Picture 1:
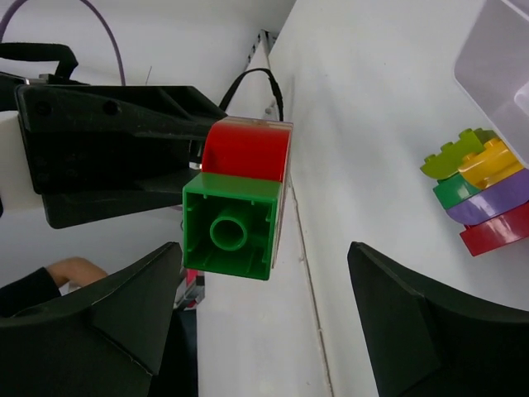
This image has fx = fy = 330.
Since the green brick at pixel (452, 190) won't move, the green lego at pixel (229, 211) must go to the right in the image to meet it.
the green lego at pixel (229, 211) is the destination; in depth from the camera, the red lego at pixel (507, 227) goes closer
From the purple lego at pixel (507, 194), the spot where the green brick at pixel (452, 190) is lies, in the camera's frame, 2 centimetres to the left, 0 centimetres up and 3 centimetres forward.
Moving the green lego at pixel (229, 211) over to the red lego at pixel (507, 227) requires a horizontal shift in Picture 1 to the right.
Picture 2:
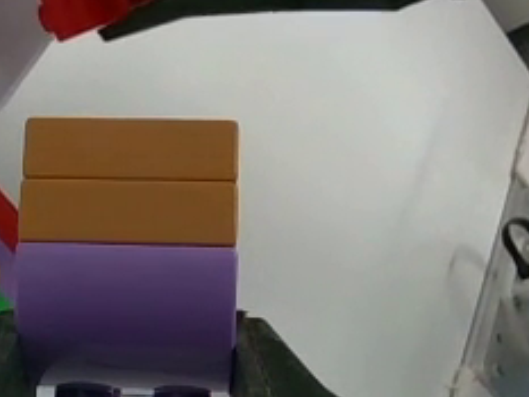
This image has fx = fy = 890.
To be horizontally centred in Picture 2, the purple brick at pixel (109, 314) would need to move right.
